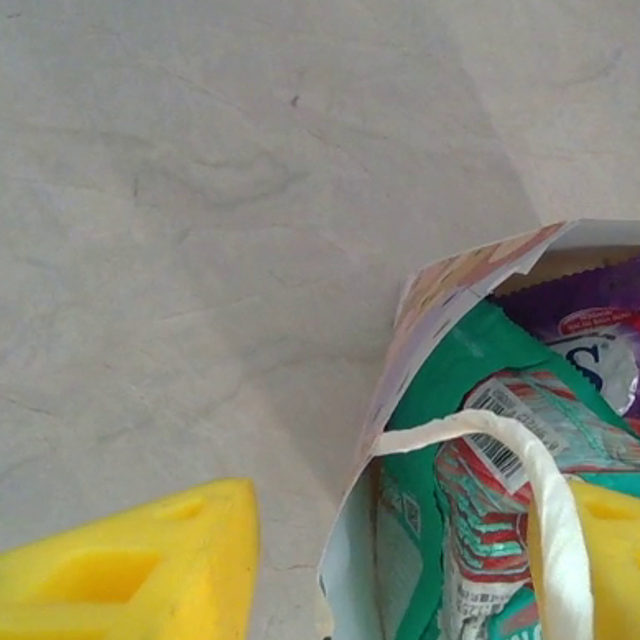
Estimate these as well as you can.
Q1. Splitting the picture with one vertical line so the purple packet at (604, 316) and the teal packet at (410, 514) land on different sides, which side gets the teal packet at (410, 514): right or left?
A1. left

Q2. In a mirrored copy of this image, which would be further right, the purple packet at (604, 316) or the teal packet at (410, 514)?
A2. the teal packet

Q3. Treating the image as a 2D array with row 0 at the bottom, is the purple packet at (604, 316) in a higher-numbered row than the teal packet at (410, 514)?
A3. yes

